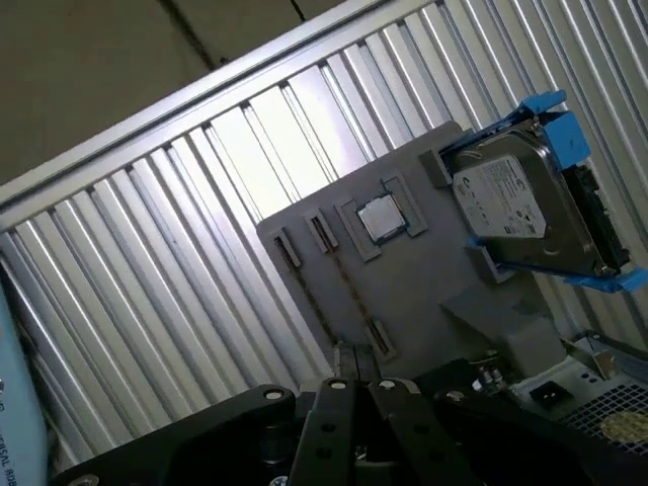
The hard drive located at (516, 207) nearer to the lens than the grey holder located at (406, 294)?
a) Yes b) No
=> a
Quick one: depth of point (519, 246)?
a) 13 centimeters b) 29 centimeters
=> b
Range to the small square silver chip located at (382, 218)?
a) 16 centimeters b) 75 centimeters c) 35 centimeters
=> c
Under 56 centimeters from the camera, point (284, 199)?
a) Yes b) No
=> a
